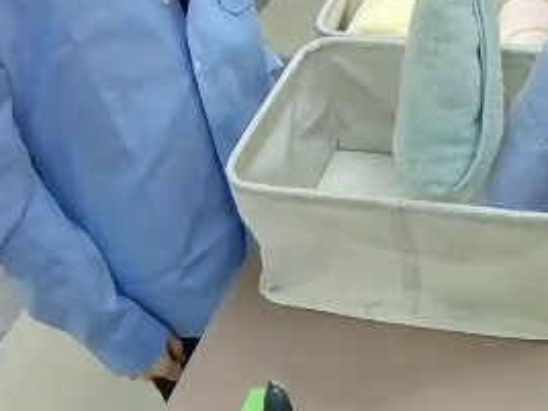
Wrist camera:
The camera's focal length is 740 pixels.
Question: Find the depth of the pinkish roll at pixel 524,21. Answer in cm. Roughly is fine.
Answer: Roughly 76 centimetres.

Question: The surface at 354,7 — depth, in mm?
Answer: The surface at 354,7 sits about 808 millimetres away.

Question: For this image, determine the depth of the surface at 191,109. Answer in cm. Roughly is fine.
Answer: I'd estimate 78 centimetres.

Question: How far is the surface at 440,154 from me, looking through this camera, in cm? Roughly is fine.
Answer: That's 49 centimetres.

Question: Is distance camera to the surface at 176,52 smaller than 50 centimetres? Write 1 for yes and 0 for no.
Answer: 0

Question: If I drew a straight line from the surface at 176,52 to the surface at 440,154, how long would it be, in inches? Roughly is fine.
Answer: Looks like 14 inches.

